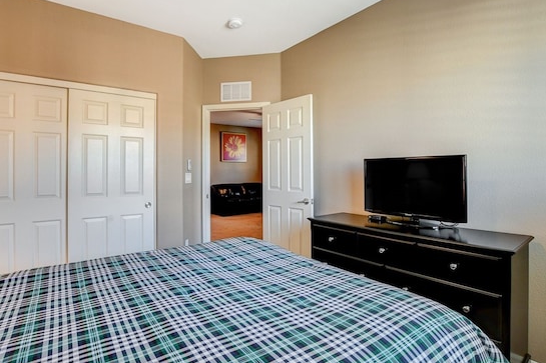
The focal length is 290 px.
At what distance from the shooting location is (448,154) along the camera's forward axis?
88.2 inches

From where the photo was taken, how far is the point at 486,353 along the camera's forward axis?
109 cm

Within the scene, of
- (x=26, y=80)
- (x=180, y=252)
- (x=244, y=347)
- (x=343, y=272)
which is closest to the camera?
(x=244, y=347)

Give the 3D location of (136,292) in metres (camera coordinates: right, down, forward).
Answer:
(-0.59, 0.48, 1.23)

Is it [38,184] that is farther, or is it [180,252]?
[38,184]

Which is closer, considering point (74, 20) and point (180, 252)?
point (180, 252)

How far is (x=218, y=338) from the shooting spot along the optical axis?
902 mm

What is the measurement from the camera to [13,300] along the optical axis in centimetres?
112

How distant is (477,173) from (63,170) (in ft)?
11.3

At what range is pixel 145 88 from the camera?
120 inches

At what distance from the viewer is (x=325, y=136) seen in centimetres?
320

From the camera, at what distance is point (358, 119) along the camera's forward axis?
2.87 metres

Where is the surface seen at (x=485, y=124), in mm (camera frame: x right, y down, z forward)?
(1491, -406, 2050)

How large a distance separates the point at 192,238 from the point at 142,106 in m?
1.69

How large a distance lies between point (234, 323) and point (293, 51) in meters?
3.30

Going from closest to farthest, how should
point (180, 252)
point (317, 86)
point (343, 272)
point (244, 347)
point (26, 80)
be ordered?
point (244, 347)
point (343, 272)
point (180, 252)
point (26, 80)
point (317, 86)

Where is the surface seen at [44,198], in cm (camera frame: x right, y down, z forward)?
(-206, 15, 253)

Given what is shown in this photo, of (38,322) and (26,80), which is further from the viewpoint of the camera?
(26,80)

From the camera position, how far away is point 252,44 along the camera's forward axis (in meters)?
3.43

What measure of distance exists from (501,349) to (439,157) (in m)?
1.16

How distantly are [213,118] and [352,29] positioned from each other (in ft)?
16.3

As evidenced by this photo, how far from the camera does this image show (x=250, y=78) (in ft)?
12.2

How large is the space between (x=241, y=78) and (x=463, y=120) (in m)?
2.58
